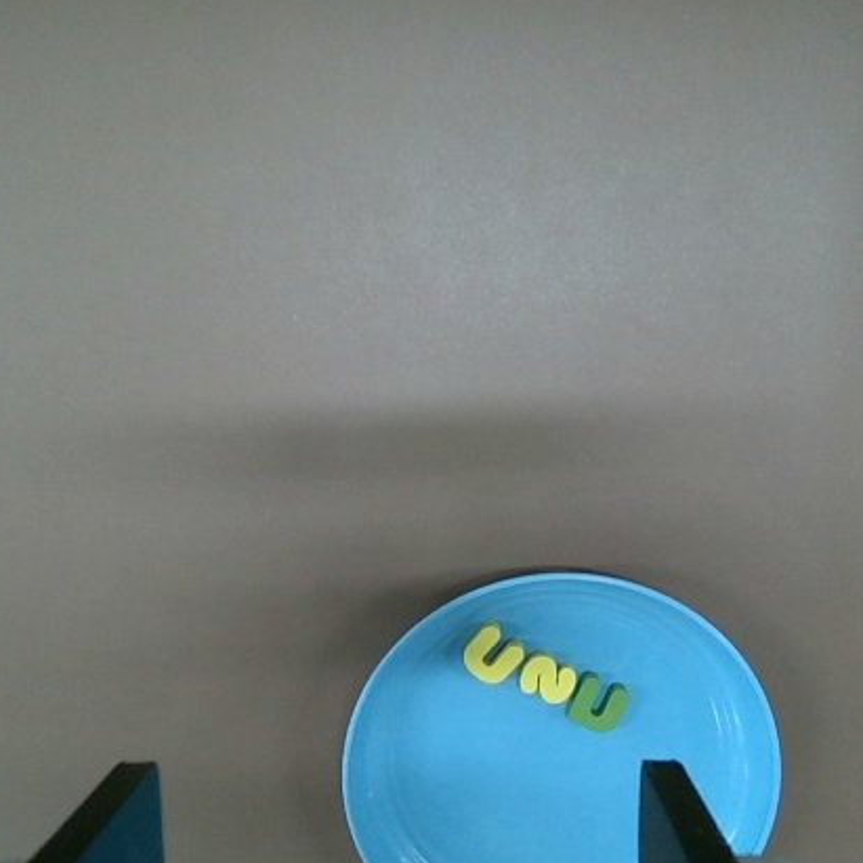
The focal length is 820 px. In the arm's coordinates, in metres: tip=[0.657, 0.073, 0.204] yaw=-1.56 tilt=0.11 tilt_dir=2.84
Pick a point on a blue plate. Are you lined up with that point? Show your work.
Blue plate: at (492, 792)
Spot straight below the gripper: (446, 518)
Error right in the image ≈ 0.020 m
Error up in the image ≈ -0.132 m
Image right, in the arm's axes = (cos(yaw), sin(yaw)) = (cos(-1.56), sin(-1.56)) = (0.011, -1.000)
Image up, in the arm's axes = (-sin(yaw), cos(yaw)) = (1.000, 0.011)
Move = error right × image right + error up × image up = 0.020 × (0.011, -1.000) + (-0.132) × (1.000, 0.011) = (-0.132, -0.021) m
Target = tip + move = (0.657, 0.073) + (-0.132, -0.021) = (0.525, 0.052) m
Length of the move = √((-0.132)² + (-0.021)²) = 0.134 m
Lined up (within 0.02 m)? 0.134 ≥ 0.02, so no
